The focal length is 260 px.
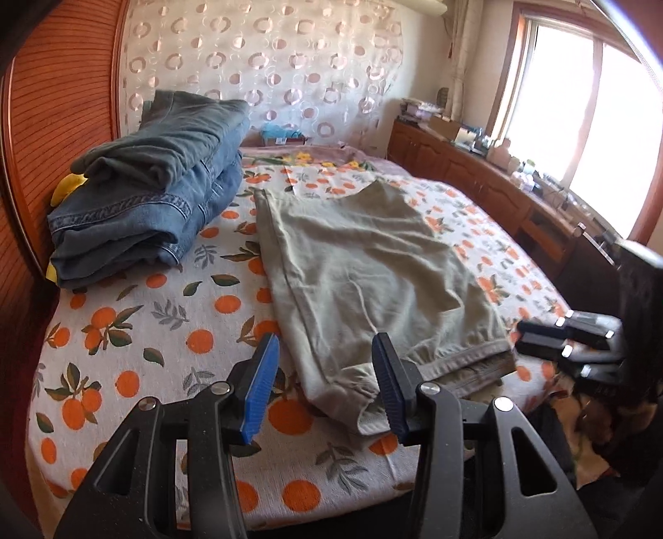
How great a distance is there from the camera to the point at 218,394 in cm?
7.5

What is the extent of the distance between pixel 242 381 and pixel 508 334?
26.9 cm

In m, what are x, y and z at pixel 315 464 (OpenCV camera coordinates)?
(-0.005, 0.109, 0.121)

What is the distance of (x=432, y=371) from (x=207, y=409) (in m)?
0.149

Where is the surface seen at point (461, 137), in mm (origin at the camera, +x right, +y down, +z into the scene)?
(1004, -1028, 1473)

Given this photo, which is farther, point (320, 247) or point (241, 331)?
point (320, 247)

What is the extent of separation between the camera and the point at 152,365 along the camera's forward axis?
0.470 feet

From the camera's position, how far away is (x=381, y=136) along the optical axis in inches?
80.65

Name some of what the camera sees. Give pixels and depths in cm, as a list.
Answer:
- khaki-green pants (373, 265): 24.3 cm
- orange-print bedspread (137, 328): 16.0 cm

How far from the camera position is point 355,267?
23.7cm

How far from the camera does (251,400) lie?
0.075 m

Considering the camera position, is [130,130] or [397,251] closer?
[397,251]

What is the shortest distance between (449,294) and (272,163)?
3.706ft

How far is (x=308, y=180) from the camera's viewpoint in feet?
1.317

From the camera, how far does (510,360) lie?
6.65 inches

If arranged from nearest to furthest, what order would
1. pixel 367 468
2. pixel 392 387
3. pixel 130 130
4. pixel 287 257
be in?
pixel 392 387
pixel 367 468
pixel 287 257
pixel 130 130

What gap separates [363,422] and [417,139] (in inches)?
85.74

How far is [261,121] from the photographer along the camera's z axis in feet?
5.678
